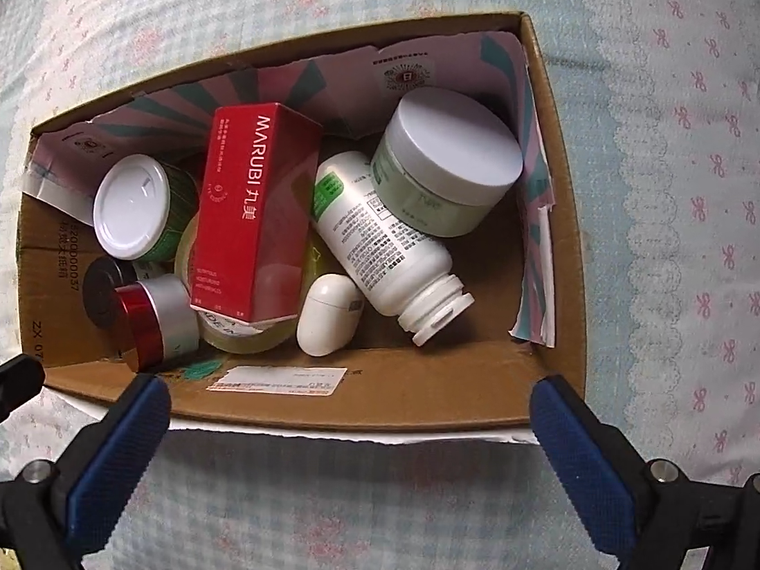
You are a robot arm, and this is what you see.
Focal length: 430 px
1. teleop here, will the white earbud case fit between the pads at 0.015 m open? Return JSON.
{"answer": false}
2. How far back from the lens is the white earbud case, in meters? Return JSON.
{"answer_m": 0.211}
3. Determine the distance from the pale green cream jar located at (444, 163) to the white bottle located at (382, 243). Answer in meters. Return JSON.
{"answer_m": 0.051}
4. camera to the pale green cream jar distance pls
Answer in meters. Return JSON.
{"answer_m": 0.178}
